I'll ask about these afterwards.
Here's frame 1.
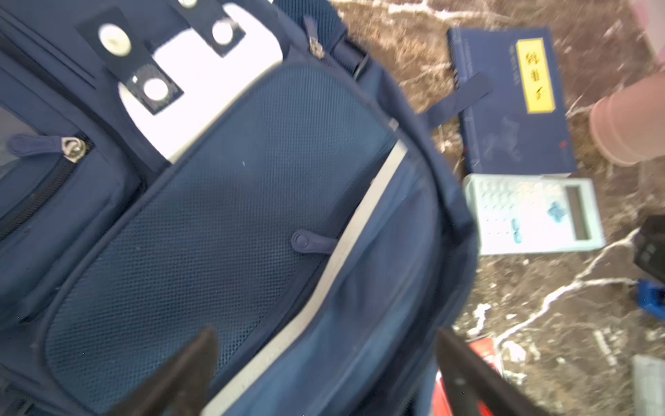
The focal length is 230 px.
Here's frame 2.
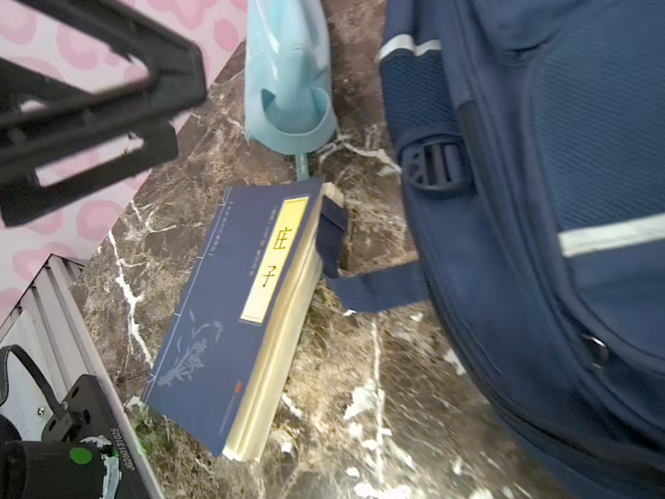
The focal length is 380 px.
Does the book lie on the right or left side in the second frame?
left

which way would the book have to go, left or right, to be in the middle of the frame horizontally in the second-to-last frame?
left

